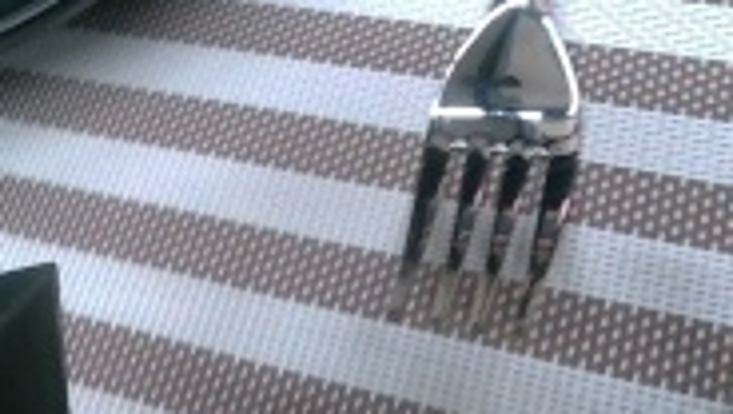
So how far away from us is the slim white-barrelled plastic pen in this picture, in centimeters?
I don't see the slim white-barrelled plastic pen anywhere in the frame.
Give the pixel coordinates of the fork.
x=495, y=177
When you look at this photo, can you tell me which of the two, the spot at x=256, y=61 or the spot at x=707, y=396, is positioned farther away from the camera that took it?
The spot at x=256, y=61
